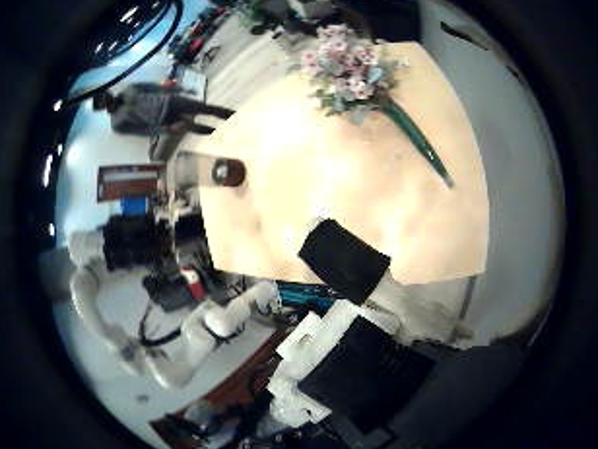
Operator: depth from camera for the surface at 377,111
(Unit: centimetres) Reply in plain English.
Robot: The surface at 377,111 lies at roughly 29.8 centimetres from the camera.
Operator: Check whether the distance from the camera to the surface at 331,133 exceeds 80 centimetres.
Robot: nope
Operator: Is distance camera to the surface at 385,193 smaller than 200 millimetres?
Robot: nope
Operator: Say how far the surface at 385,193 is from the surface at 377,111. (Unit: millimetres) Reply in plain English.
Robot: In the real scene, the surface at 385,193 and the surface at 377,111 are separated by 226 millimetres, point to point.
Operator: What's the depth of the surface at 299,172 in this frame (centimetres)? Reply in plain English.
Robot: The camera sees the surface at 299,172 at a depth of 44.0 centimetres.
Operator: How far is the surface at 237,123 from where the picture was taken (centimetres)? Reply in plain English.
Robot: From the viewpoint of this photo, the surface at 237,123 is 52.9 centimetres away.
